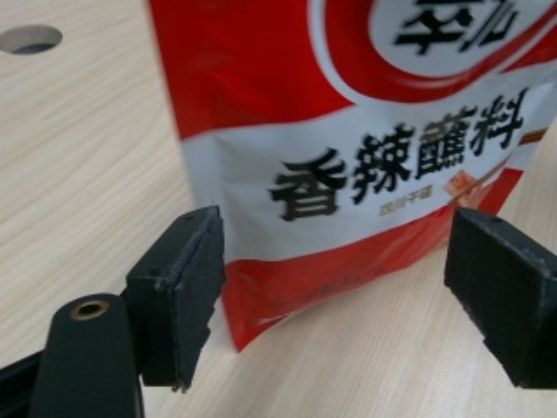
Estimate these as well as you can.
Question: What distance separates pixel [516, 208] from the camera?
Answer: 25.5 cm

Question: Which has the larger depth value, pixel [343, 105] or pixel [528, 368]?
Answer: pixel [343, 105]

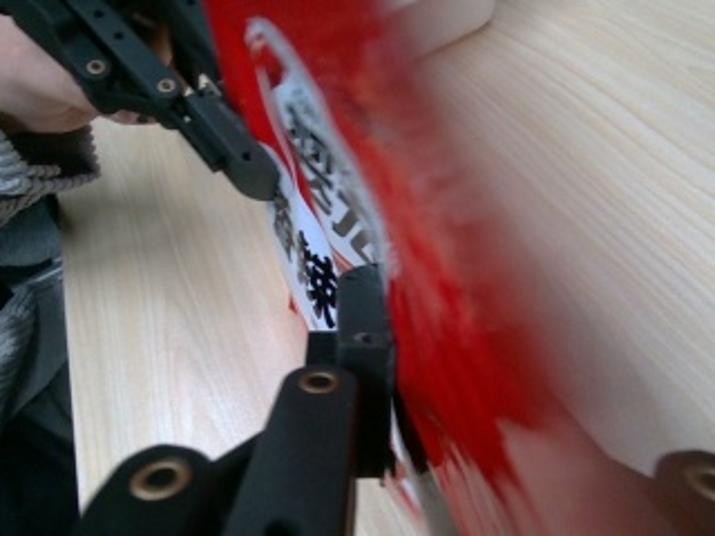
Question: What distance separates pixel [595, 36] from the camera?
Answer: 33.8 cm

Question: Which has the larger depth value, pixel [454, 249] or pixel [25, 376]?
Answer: pixel [25, 376]

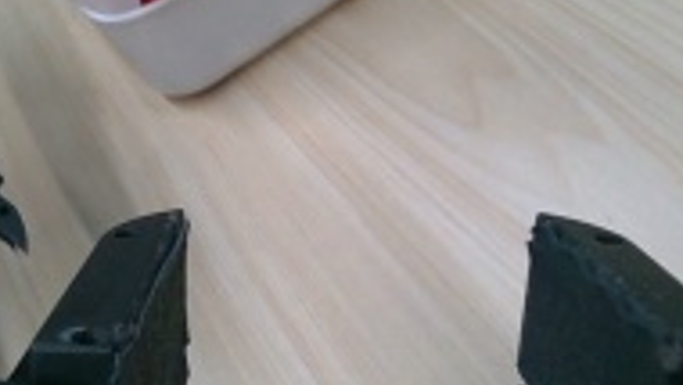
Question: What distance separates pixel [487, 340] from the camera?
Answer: 21.2 cm

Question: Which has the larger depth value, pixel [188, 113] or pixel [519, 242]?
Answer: pixel [188, 113]

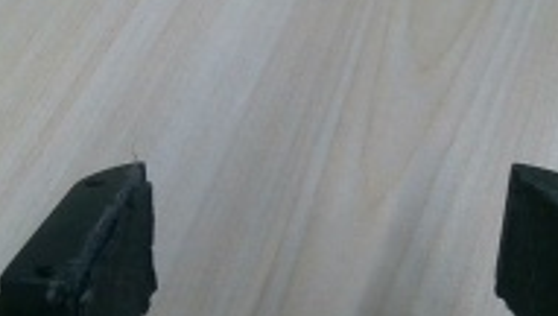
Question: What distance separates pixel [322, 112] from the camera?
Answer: 16.0 cm

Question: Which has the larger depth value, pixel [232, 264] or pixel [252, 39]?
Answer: pixel [252, 39]

